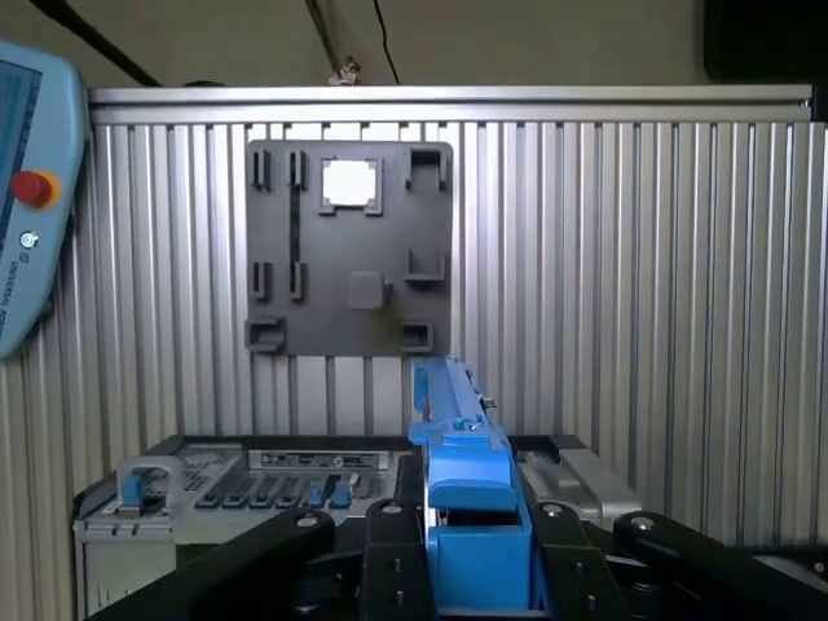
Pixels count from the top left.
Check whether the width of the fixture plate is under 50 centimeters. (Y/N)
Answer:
Y.
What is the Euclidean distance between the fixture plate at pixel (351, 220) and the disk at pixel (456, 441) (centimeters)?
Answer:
41.3 centimeters.
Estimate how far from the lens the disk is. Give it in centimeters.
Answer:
13.1 centimeters.
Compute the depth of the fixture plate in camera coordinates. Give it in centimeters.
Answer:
51.6 centimeters.
